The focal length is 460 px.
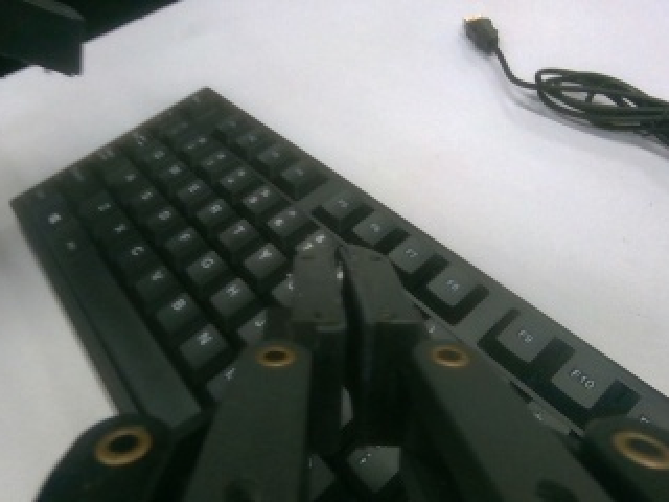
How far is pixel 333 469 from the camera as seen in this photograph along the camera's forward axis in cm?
13.2

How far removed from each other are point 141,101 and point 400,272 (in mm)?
229

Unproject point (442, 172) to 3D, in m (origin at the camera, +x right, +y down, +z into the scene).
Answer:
(0.053, -0.039, 0.232)

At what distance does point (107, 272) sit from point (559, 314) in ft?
0.59

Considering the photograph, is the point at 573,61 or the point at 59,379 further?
the point at 573,61

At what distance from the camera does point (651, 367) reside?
0.534 ft

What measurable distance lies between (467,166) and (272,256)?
11.5 centimetres

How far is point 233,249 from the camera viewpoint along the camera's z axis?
0.595 feet

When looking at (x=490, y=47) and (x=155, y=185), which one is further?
(x=490, y=47)

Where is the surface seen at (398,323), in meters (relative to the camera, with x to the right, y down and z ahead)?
(0.010, 0.012, 0.076)

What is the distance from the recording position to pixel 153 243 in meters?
0.19

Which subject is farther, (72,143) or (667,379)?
(72,143)

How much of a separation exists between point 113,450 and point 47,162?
0.27m

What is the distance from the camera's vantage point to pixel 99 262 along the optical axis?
0.19 meters

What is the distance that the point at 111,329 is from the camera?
0.17 metres

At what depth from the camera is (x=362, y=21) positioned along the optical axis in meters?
0.34

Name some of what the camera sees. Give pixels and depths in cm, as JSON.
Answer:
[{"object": "loose USB plug", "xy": [477, 26], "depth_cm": 30.3}, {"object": "black keyboard", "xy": [197, 210], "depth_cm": 20.0}]

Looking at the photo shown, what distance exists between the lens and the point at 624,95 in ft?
0.78
